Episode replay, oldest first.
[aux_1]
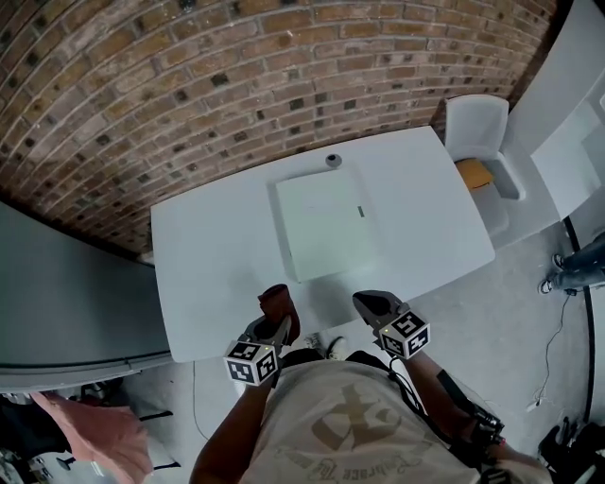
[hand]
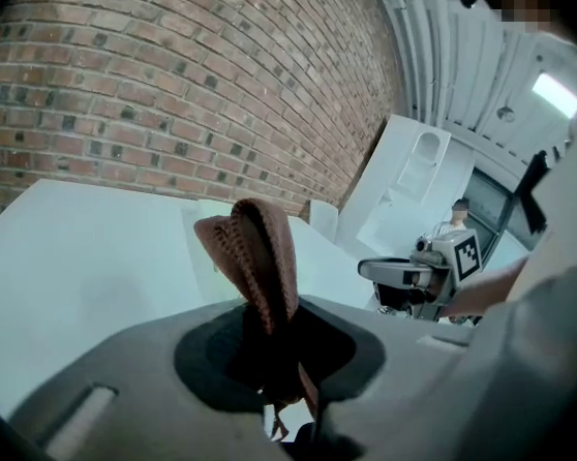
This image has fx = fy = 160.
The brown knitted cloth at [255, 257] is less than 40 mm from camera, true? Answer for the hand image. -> No.
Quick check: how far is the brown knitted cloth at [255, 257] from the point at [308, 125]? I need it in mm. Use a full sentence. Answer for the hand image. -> The distance from the brown knitted cloth at [255, 257] to the point at [308, 125] is 810 mm.
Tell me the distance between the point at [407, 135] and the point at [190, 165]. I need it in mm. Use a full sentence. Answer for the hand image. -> The direct distance between the point at [407, 135] and the point at [190, 165] works out to 1538 mm.
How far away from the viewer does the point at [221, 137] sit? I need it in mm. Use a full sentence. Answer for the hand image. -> Judging by eye, the point at [221, 137] is 466 mm from the camera.
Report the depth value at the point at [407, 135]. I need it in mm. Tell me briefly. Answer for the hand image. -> The depth at the point at [407, 135] is 998 mm.
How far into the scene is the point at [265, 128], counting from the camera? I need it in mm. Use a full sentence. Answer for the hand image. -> The point at [265, 128] lies at roughly 552 mm from the camera.
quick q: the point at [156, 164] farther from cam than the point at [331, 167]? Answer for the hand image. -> No.
